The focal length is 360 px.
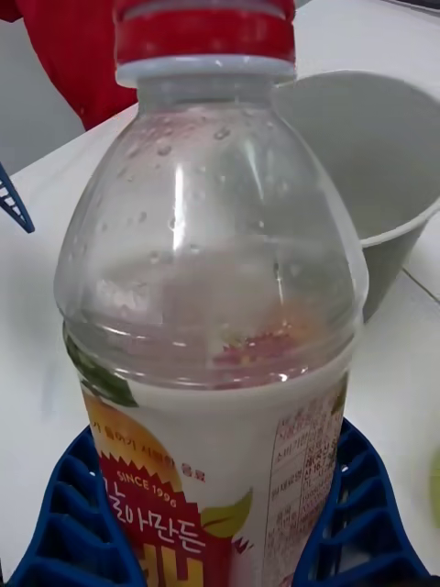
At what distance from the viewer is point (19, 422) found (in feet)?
1.580

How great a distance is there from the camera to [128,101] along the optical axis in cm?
80.0

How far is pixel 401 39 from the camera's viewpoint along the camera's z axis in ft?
2.194

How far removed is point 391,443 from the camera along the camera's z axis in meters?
0.376

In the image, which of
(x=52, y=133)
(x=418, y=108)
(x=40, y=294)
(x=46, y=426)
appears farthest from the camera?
(x=52, y=133)

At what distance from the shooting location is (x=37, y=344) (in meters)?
0.541

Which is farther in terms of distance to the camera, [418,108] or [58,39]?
[58,39]

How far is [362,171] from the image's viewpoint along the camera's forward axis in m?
0.393

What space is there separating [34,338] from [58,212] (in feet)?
0.857

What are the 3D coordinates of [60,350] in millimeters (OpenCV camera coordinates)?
(-228, 80, 527)

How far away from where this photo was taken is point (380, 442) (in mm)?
379

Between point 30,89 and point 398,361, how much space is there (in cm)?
133.1

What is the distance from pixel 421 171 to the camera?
321 millimetres

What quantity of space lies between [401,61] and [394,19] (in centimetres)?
14.1

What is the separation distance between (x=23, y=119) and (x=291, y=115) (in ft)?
3.879

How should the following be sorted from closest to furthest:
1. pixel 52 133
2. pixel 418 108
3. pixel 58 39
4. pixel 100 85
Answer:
pixel 418 108 → pixel 58 39 → pixel 100 85 → pixel 52 133

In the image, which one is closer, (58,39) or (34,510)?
(34,510)

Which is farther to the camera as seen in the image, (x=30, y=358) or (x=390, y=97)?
(x=30, y=358)

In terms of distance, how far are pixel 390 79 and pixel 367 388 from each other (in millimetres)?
310

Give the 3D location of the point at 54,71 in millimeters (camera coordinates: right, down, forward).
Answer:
(-340, -472, 749)

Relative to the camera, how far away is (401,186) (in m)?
0.357

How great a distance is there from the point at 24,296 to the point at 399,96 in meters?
0.582

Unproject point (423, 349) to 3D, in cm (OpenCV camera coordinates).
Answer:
(24.0, 6.2, 41.5)
